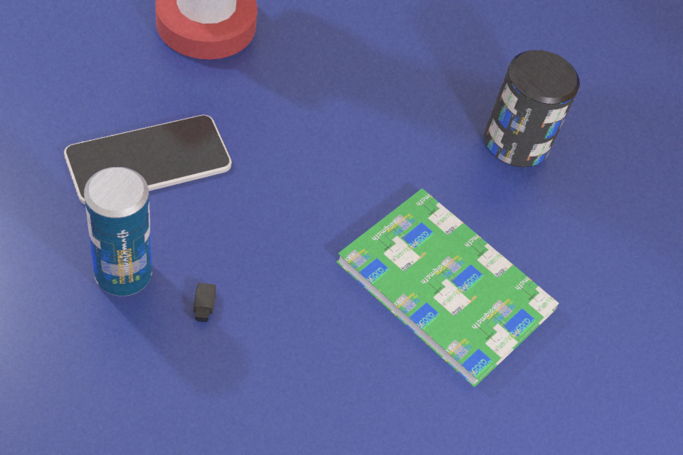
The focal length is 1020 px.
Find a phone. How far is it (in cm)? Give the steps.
Position in the image: (154, 153)
Edge pixels: (71, 176), (223, 141)
Span in pixels = √((223 − 71)² + (176 − 141)²) = 156 px
Real span ≈ 15.7 cm
Distance from the camera = focal length × real span / span in pixels = 1020 × 15.7 / 156 = 102.7 cm
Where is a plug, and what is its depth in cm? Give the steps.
Position in the image: (204, 301)
Edge pixels: (201, 321), (207, 283)
Span in pixels = √((207 − 201)² + (321 − 283)²) = 38 px
Real span ≈ 3.7 cm
Distance from the camera = focal length × real span / span in pixels = 1020 × 3.7 / 38 = 99.3 cm
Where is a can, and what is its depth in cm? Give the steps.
Position in the image: (119, 229)
Edge pixels: (89, 234), (149, 229)
Span in pixels = √((149 − 89)² + (234 − 229)²) = 60 px
Real span ≈ 5.1 cm
Distance from the camera = focal length × real span / span in pixels = 1020 × 5.1 / 60 = 86.7 cm
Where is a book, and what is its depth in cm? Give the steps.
Position in the image: (447, 285)
Edge pixels: (379, 221), (517, 346)
Span in pixels = √((517 − 379)² + (346 − 221)²) = 186 px
Real span ≈ 18.2 cm
Distance from the camera = focal length × real span / span in pixels = 1020 × 18.2 / 186 = 99.8 cm
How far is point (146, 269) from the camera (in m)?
0.933
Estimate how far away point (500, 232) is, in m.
1.049
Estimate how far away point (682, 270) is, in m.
1.051
